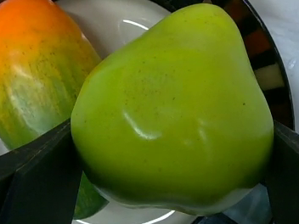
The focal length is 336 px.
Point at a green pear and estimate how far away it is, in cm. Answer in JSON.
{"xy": [172, 118], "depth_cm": 9.9}
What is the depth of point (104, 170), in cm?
10.5
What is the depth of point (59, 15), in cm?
16.5
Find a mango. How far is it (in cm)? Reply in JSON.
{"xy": [24, 72], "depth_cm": 14.9}
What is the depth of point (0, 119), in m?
0.154
